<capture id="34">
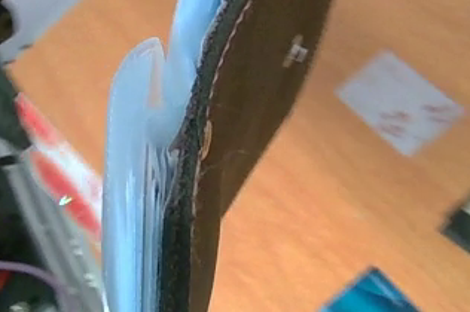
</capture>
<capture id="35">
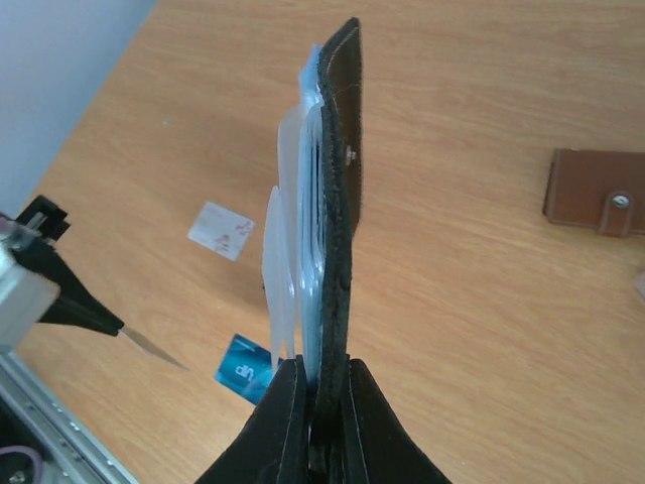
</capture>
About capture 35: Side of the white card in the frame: left.
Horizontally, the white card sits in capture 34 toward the right.
